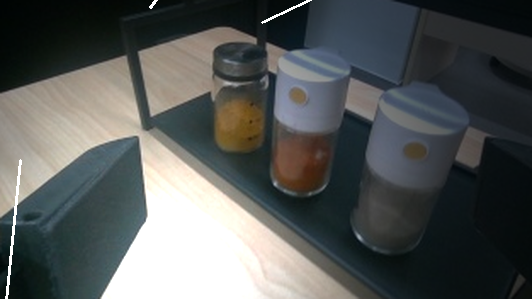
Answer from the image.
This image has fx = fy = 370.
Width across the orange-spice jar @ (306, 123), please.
Around 2.3 inches across.

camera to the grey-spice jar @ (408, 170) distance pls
10.6 inches, roughly.

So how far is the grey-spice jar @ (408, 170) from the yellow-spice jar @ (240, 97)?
Around 7.8 inches, point to point.

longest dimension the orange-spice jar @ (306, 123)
Roughly 5.7 inches.

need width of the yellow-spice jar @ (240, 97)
Somewhere near 2.3 inches.

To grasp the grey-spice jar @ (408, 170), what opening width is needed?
2.5 inches, roughly.

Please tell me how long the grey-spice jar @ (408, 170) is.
5.7 inches end to end.

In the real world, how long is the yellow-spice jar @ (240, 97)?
Probably 4.8 inches.

